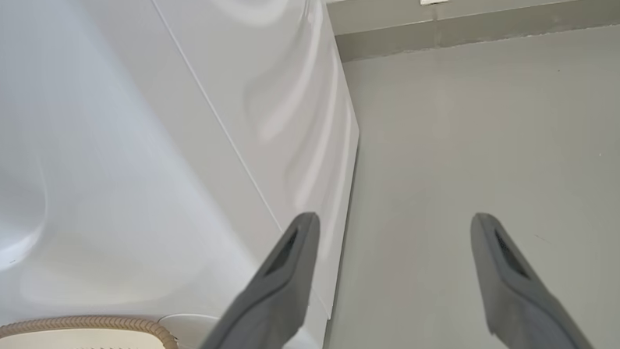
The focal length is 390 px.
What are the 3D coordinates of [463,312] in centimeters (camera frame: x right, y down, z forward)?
(17.8, 16.2, 42.7)

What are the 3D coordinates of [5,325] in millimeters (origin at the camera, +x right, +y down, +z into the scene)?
(-318, 159, 460)

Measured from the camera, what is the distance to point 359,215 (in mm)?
591

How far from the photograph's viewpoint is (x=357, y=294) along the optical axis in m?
0.494

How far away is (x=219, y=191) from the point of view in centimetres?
27.8

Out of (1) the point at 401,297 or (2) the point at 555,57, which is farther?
(2) the point at 555,57

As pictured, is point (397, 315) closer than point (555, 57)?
Yes

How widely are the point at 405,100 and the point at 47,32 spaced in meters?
0.669

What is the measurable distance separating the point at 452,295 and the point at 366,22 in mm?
723

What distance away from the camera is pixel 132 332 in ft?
1.328

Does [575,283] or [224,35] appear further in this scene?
[575,283]

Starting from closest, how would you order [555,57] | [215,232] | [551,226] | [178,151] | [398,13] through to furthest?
1. [178,151]
2. [215,232]
3. [551,226]
4. [555,57]
5. [398,13]

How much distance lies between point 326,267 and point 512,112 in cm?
45.3

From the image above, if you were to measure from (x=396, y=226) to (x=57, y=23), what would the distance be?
1.500ft

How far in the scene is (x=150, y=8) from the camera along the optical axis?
0.227 meters

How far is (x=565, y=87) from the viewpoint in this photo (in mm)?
654

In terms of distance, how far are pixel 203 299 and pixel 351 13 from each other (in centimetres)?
85.1

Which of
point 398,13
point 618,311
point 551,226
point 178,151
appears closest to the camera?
point 178,151

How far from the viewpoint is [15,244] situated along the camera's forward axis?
0.374m

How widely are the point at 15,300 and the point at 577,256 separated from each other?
619mm

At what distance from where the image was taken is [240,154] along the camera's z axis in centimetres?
30.4

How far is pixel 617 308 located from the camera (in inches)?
14.36

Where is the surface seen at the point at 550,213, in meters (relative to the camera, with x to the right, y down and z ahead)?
(0.327, 0.055, 0.477)
